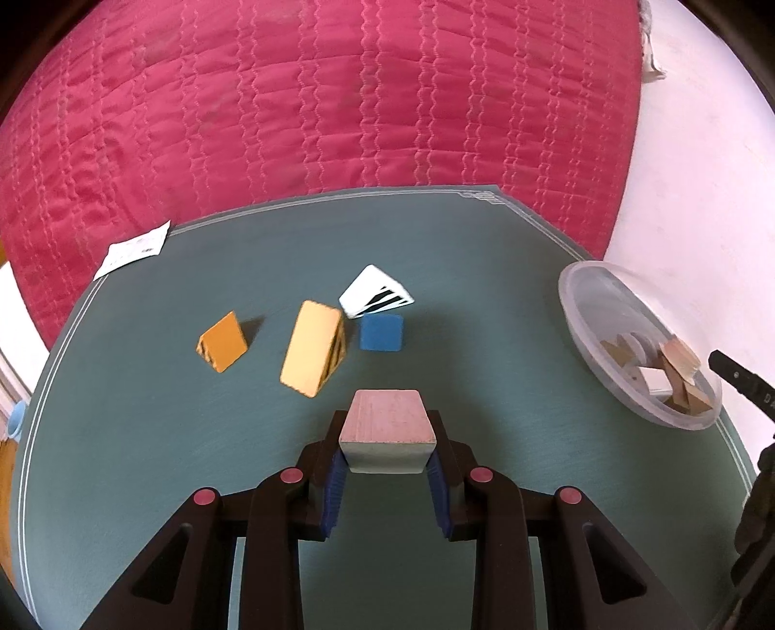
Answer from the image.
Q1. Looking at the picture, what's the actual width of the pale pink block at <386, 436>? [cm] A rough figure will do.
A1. 3 centimetres.

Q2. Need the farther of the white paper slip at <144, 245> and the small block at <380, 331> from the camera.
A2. The white paper slip.

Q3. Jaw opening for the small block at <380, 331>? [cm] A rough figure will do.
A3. 3 centimetres.

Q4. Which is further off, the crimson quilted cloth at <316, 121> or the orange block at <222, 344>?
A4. The crimson quilted cloth.

